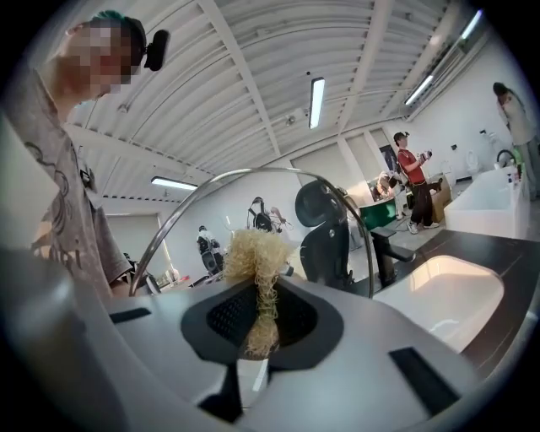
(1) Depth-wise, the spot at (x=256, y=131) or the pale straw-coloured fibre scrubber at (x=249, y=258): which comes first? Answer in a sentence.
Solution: Depth-wise, of the spot at (x=256, y=131) and the pale straw-coloured fibre scrubber at (x=249, y=258), the nearer is the pale straw-coloured fibre scrubber at (x=249, y=258).
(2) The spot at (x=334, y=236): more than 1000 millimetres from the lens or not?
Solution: no
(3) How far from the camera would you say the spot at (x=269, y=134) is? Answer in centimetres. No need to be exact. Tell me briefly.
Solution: The depth of the spot at (x=269, y=134) is 235 centimetres.
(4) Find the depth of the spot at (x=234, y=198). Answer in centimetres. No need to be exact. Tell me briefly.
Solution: The spot at (x=234, y=198) is at a depth of 362 centimetres.
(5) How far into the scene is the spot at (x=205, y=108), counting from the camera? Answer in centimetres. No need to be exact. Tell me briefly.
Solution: The spot at (x=205, y=108) is at a depth of 138 centimetres.
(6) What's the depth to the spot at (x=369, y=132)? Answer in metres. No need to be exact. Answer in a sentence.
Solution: The spot at (x=369, y=132) lies at roughly 2.84 metres from the camera.
